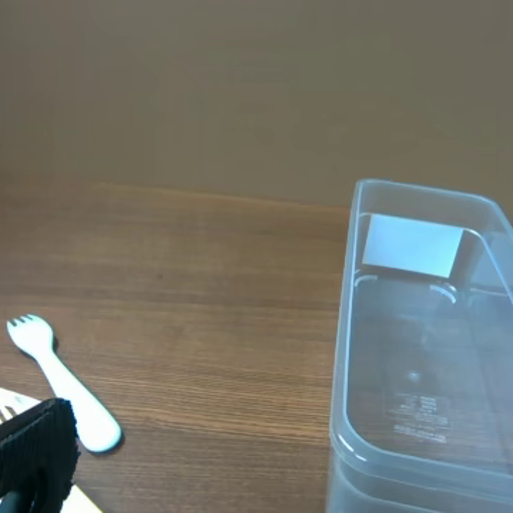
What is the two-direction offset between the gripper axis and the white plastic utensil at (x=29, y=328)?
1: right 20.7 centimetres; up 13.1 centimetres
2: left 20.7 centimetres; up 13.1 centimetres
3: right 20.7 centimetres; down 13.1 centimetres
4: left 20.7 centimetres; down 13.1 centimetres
4: left 20.7 centimetres; down 13.1 centimetres
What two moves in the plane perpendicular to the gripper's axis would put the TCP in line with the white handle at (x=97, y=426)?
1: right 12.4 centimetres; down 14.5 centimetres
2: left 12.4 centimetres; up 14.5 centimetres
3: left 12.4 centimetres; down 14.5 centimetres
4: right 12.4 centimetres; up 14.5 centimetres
3: left 12.4 centimetres; down 14.5 centimetres
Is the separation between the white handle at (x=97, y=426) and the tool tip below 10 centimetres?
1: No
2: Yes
1: No
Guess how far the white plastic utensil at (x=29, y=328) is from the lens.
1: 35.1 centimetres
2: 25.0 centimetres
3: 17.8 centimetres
1: 35.1 centimetres
